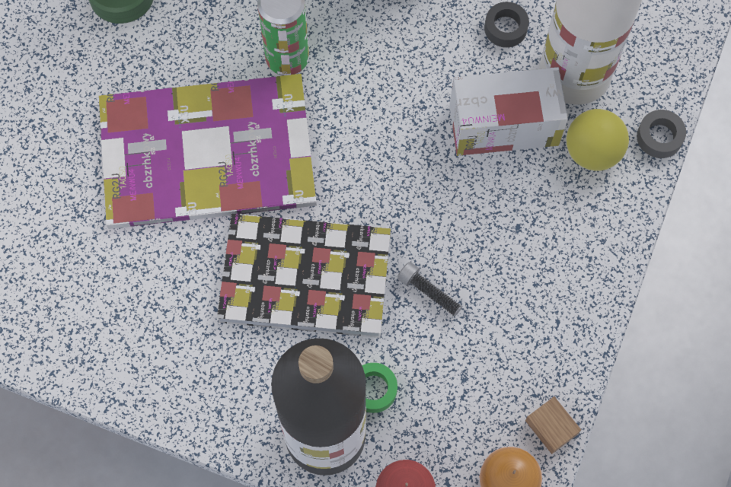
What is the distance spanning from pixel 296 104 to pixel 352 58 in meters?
0.096

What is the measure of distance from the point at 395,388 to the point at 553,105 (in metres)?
0.366

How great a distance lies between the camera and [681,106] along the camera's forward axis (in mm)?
1603

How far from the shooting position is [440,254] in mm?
1540

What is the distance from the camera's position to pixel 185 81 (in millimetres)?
1614

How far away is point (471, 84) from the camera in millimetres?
1530

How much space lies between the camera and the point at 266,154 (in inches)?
61.70

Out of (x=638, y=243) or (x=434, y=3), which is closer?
(x=638, y=243)

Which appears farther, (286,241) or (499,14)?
(499,14)

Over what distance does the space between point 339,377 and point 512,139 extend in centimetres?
46.3

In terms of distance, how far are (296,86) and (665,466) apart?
3.049ft

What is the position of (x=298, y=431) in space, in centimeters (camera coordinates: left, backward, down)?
(6.2, -126.2, 17.6)

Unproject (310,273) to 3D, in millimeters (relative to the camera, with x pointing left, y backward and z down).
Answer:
(62, -1512, 34)

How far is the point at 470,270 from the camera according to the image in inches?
60.37

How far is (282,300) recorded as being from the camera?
1.501 m

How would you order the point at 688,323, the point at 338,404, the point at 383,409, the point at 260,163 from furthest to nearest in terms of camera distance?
the point at 688,323, the point at 260,163, the point at 383,409, the point at 338,404

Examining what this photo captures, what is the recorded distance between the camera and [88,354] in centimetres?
149.9
